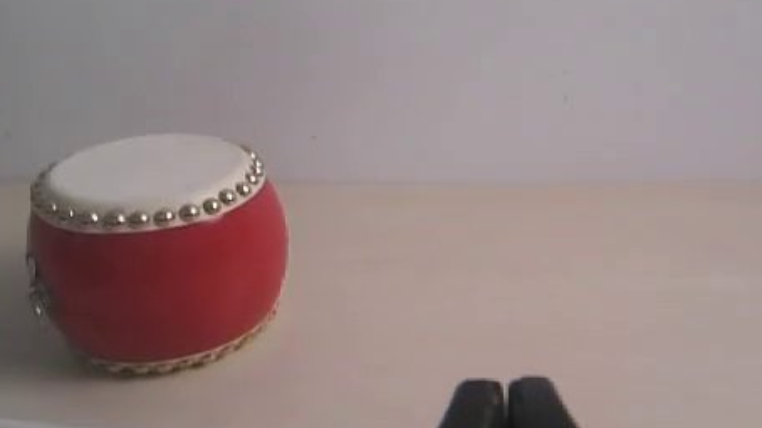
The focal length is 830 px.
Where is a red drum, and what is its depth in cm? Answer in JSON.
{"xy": [156, 255], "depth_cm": 42.0}
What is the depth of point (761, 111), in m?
0.690
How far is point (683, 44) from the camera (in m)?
0.661
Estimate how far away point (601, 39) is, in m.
0.659
